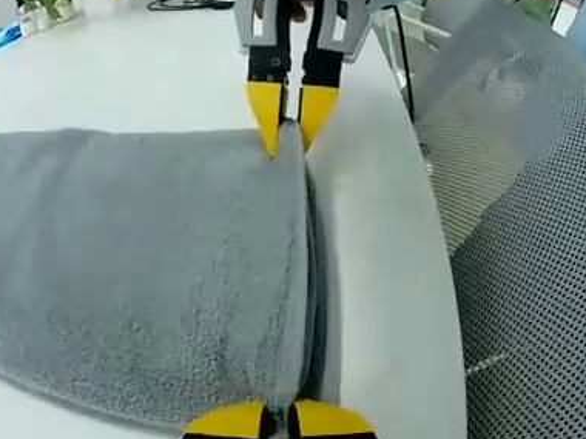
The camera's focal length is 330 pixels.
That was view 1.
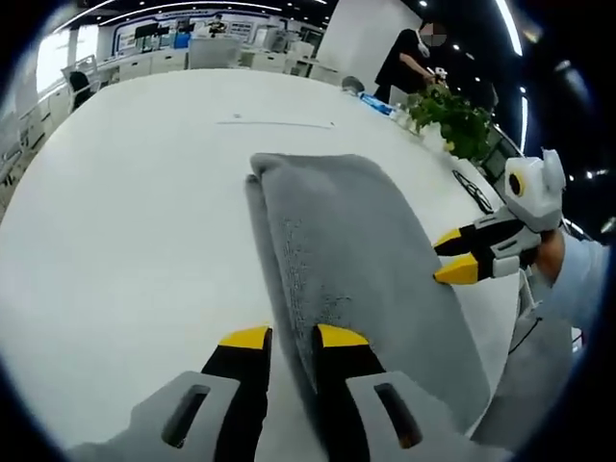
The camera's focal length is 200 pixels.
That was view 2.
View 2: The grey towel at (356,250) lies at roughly 6.2 inches from the camera.
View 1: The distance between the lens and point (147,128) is 9.8 inches.
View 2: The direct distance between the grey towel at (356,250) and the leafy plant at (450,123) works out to 27.6 inches.
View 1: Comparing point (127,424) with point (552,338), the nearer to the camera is point (127,424).
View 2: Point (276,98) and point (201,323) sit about 19.6 inches from each other.
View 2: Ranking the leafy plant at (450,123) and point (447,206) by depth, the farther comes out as the leafy plant at (450,123).
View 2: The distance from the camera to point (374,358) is 2.7 inches.
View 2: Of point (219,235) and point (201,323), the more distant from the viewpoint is point (219,235).
